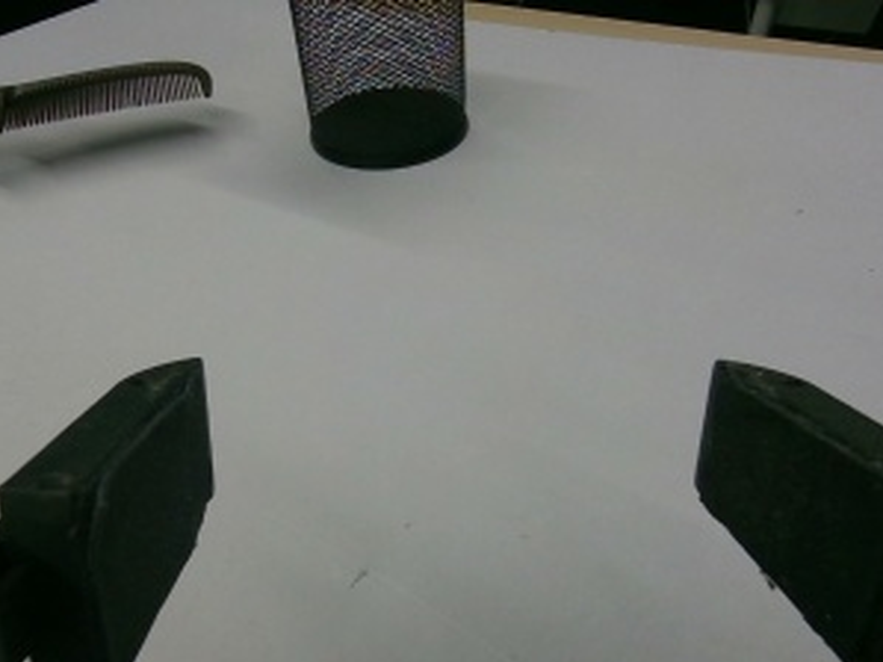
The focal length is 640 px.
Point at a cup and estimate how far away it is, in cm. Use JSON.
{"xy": [382, 54], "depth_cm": 27.5}
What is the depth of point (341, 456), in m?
0.192
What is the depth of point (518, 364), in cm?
21.2
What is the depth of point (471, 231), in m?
0.268
